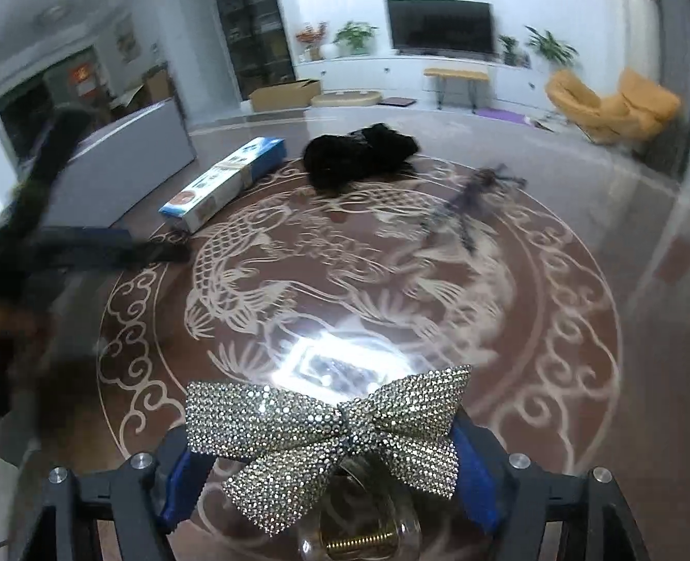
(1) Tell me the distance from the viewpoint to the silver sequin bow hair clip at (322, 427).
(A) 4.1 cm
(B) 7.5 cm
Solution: B
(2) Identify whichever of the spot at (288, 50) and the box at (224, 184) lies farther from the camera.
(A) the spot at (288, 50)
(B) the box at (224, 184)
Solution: A
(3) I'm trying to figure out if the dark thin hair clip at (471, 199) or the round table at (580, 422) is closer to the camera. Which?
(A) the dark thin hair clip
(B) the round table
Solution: B
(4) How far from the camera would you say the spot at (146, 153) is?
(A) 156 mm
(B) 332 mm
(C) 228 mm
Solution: B
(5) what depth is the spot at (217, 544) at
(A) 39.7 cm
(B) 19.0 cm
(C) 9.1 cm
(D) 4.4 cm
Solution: C
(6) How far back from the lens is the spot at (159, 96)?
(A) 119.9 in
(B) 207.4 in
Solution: A
